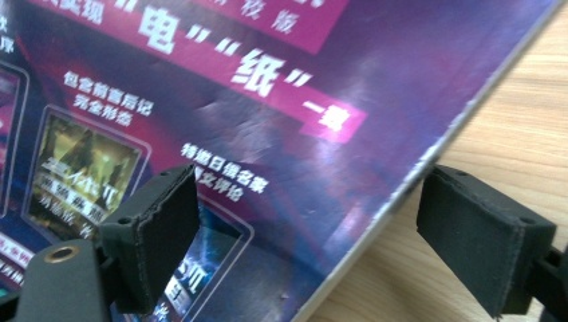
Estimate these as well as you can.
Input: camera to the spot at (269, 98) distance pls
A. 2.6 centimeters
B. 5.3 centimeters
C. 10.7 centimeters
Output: C.
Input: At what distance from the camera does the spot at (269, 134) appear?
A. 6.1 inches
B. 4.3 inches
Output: B.
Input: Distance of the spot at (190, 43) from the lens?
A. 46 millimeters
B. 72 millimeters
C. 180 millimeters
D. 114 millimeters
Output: D.
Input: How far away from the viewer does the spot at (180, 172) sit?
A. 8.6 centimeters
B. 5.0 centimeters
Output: A.
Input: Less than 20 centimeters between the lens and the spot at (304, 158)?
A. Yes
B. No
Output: A.
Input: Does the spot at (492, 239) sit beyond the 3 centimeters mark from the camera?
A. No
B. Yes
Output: B.
